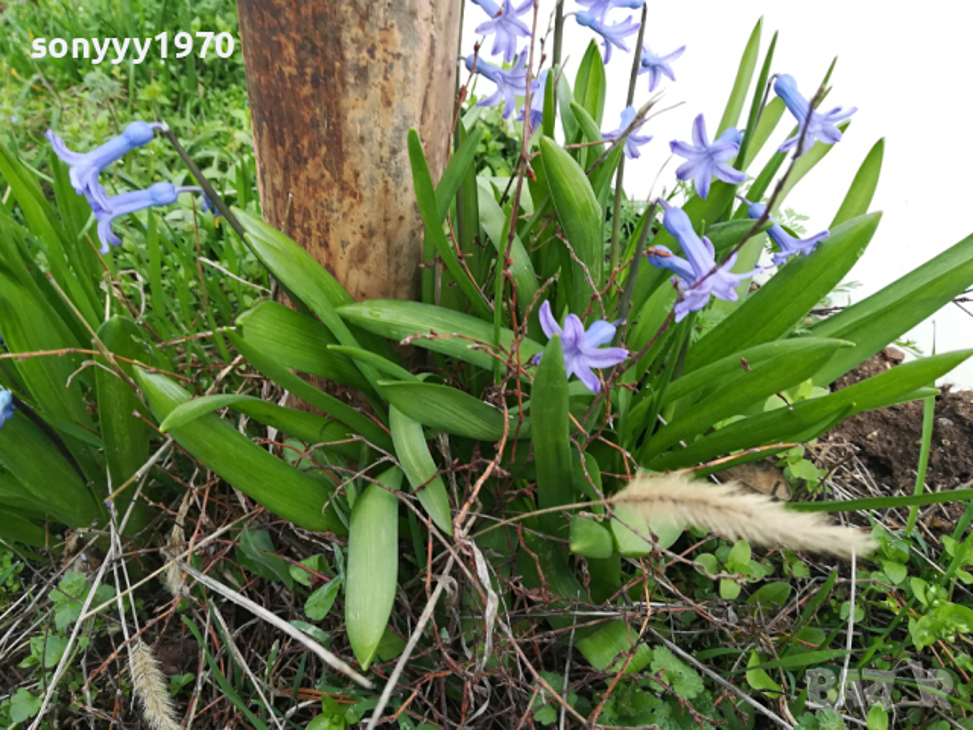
- The green leaf at (x=123, y=415) and the purple hyacinth bloom at (x=695, y=265): which of them is farther from the lens?
= green leaf
- Teleop here, how wide is the green leaf at (x=123, y=415) so I can set the jaws, in centimetres?
= 1.8
- How far is it from the long strap-shaped leaf at (x=245, y=461) over to the green leaf at (x=123, y=415), in centimetres?
= 6.8
- So how long's the purple hyacinth bloom at (x=695, y=265), in centimetres?
= 3.7
